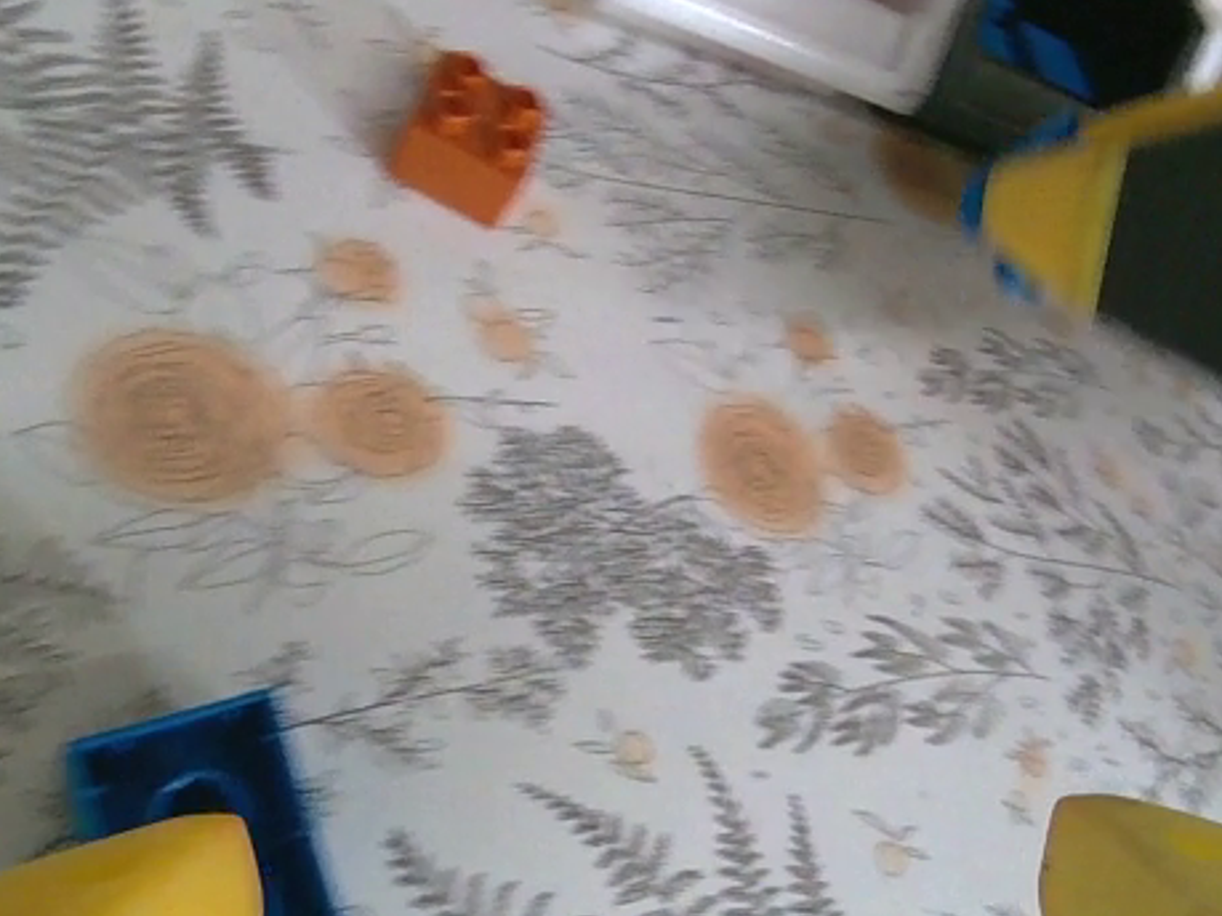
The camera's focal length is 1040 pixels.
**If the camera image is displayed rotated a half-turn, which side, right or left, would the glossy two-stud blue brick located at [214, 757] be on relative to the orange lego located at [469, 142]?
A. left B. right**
B

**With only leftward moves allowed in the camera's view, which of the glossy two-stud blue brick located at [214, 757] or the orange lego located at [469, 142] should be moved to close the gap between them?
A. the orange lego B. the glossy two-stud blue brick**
A

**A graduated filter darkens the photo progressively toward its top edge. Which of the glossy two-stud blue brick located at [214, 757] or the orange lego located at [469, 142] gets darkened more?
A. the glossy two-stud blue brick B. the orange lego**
B

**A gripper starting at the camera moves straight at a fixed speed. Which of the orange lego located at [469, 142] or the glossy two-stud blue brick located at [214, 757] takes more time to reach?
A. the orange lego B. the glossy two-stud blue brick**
A

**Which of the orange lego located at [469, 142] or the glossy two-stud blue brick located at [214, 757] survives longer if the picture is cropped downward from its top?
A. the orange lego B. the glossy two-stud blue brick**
B

